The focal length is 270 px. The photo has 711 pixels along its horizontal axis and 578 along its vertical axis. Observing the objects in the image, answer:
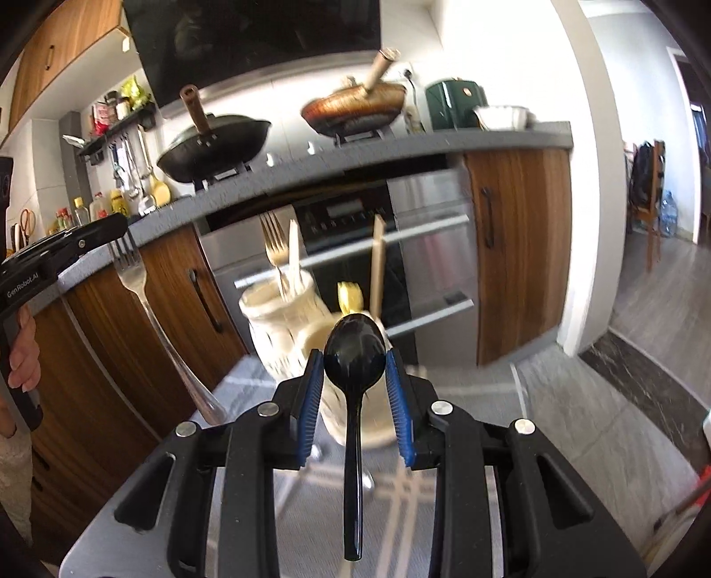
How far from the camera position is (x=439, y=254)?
59.2 centimetres

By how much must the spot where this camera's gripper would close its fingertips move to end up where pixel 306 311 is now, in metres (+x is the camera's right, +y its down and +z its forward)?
(-0.045, -0.018, 0.133)

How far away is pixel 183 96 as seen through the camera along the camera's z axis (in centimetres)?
30.8

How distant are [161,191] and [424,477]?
1.166m

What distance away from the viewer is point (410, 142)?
0.455 m

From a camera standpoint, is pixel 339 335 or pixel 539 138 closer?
pixel 339 335

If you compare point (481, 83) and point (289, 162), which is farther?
point (481, 83)

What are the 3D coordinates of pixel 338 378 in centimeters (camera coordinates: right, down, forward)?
(-0.6, 3.9, 11.8)

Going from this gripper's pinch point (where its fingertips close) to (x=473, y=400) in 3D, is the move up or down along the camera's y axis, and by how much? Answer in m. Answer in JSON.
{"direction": "down", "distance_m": 0.083}

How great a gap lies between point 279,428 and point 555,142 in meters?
0.862

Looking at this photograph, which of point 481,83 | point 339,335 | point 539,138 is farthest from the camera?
point 481,83

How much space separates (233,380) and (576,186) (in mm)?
1015

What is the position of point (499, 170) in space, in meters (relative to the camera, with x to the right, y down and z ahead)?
(0.352, -0.290, 0.540)

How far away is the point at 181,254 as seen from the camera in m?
0.467

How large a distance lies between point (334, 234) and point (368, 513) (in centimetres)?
46.6

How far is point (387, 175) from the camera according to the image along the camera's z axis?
0.534 m

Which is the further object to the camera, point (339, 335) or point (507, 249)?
point (507, 249)

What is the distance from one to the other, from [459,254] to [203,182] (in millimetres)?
708

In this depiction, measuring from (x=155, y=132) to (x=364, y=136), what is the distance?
0.837m

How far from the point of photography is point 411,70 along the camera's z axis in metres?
0.856

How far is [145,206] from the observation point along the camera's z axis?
2.702 feet

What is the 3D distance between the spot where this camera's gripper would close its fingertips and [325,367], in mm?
15

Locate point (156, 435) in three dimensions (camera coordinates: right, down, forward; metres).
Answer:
(-0.630, 0.462, 0.622)

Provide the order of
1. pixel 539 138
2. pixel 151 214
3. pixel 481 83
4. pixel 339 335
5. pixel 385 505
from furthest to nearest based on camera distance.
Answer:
pixel 481 83 > pixel 539 138 > pixel 151 214 > pixel 385 505 > pixel 339 335

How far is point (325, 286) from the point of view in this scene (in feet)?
1.850

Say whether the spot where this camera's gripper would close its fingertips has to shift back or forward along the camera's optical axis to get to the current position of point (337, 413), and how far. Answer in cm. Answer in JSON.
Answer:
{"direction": "forward", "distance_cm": 8.7}

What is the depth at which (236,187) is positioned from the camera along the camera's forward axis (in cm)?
42.2
